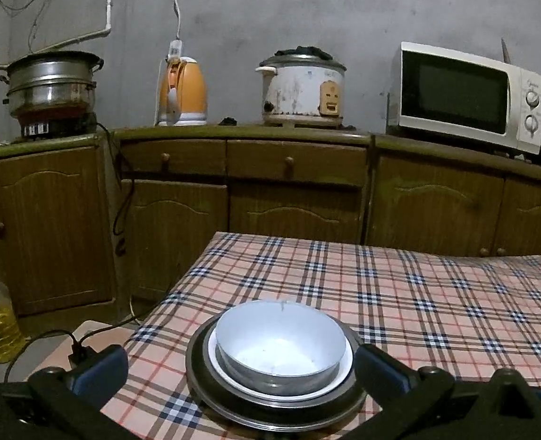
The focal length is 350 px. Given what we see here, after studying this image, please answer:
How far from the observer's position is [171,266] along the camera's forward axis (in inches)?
42.25

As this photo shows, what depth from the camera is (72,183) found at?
951 mm

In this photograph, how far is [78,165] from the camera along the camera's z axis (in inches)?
37.35

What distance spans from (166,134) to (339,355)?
0.837 m

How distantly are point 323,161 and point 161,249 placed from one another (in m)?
0.561

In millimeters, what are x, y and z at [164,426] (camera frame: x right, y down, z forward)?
(-100, 195, 282)

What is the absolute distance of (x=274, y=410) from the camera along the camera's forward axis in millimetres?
276

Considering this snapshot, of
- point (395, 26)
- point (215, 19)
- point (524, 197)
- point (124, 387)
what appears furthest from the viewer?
point (215, 19)

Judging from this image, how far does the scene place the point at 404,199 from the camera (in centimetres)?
86.8

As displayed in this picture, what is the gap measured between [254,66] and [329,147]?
66.2cm

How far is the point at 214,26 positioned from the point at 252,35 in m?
0.167

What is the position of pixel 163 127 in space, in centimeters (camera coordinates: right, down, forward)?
(-30.4, -27.4, 96.5)

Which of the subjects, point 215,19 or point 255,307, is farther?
point 215,19

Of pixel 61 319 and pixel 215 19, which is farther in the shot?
pixel 215 19

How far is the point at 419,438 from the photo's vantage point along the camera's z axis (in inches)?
2.22

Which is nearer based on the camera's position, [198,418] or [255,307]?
[198,418]

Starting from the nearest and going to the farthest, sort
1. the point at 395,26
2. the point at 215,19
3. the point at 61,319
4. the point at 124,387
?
the point at 124,387
the point at 61,319
the point at 395,26
the point at 215,19

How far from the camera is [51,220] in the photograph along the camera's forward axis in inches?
36.99

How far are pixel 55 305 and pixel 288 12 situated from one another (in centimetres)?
138.2

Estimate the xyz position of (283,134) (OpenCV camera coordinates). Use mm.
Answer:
(36, -218, 887)

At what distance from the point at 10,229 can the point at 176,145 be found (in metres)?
0.583

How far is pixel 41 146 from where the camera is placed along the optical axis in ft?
2.876

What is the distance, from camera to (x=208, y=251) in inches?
27.52
